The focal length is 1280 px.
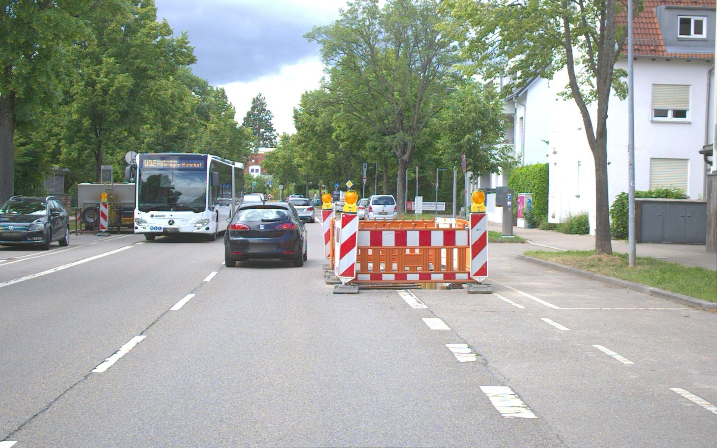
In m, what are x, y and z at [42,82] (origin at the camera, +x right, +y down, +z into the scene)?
(-10.63, -4.61, 43.42)

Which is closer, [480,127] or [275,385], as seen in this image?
[275,385]

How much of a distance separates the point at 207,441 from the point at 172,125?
55025 millimetres

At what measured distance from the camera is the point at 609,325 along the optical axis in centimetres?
1567

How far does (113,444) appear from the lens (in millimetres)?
8102

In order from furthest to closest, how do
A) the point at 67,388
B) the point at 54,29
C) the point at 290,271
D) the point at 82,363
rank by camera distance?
the point at 54,29, the point at 290,271, the point at 82,363, the point at 67,388

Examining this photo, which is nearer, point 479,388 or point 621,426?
point 621,426

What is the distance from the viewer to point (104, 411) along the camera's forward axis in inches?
364

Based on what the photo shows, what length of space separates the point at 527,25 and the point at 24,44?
22.3 meters

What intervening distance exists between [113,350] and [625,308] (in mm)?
8171

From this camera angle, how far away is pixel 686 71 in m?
46.6

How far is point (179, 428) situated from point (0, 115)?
38915mm

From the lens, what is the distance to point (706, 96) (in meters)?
46.7

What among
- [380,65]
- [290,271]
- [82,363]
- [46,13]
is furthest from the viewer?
[380,65]

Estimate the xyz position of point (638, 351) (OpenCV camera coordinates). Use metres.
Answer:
(2.89, 1.34, 13.07)

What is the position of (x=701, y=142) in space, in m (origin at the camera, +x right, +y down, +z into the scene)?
(12.59, -2.80, 46.66)

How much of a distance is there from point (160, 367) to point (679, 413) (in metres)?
4.82

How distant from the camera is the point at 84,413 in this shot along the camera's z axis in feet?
29.9

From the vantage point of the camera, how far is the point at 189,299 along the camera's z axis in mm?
19489

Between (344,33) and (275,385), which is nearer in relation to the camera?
(275,385)

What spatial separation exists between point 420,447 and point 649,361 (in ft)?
16.1

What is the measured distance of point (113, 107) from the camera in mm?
58890

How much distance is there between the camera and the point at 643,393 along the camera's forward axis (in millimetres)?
10199
